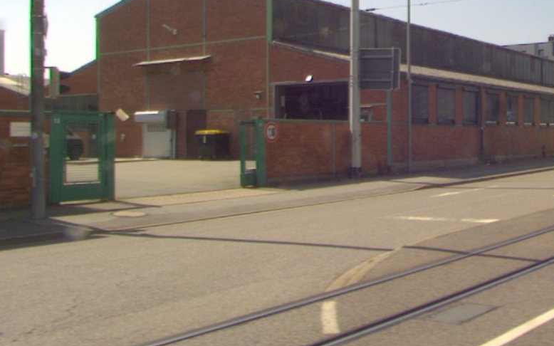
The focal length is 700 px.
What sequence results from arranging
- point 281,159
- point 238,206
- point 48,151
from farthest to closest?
1. point 281,159
2. point 238,206
3. point 48,151

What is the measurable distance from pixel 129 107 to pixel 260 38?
954cm

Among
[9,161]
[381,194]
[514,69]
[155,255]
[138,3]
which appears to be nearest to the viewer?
[155,255]

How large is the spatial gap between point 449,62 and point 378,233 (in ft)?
109

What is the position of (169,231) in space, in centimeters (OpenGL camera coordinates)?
(-191, -103, -1386)

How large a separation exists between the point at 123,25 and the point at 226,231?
2697 cm

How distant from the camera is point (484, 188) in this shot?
22.4m

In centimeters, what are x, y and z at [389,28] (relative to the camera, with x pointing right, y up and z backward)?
(612, 764, -3788)

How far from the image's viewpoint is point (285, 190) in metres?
21.3

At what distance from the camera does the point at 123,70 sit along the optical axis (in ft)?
126

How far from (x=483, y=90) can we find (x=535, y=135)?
753 centimetres

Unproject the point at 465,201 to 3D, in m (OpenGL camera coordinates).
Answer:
(4.81, -0.73, -17.50)

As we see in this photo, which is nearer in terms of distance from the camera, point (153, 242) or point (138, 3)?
point (153, 242)

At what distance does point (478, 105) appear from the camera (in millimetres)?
32870

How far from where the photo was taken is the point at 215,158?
32.9m

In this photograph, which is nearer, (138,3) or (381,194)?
(381,194)

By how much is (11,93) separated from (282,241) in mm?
37986

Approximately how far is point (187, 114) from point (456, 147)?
42.6 ft

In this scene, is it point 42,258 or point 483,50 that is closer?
point 42,258

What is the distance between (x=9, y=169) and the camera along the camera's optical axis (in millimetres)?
16672

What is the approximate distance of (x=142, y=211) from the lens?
16.6 metres

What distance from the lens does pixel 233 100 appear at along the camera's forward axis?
3304 cm

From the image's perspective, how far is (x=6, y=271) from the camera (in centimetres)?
972
